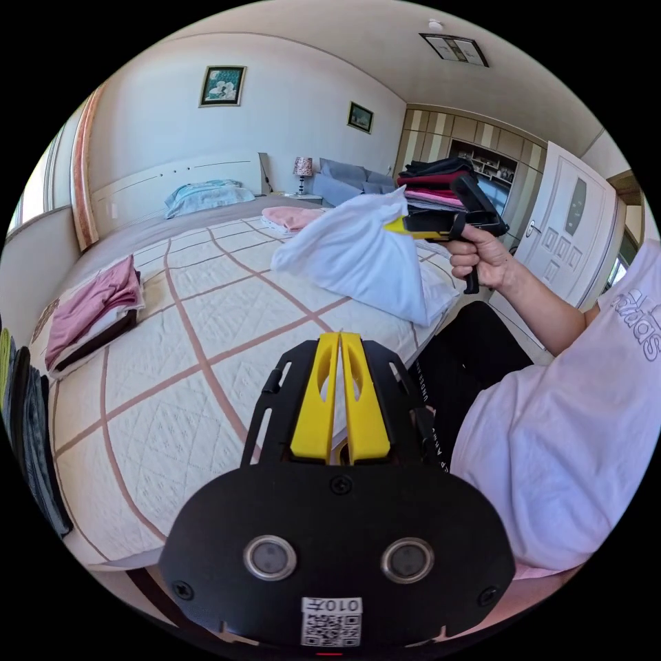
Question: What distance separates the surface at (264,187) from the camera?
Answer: approx. 200.2 cm

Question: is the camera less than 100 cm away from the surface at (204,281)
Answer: yes

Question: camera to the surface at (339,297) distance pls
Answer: approx. 44.5 cm

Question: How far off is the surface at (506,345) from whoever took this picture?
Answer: approx. 46.9 cm

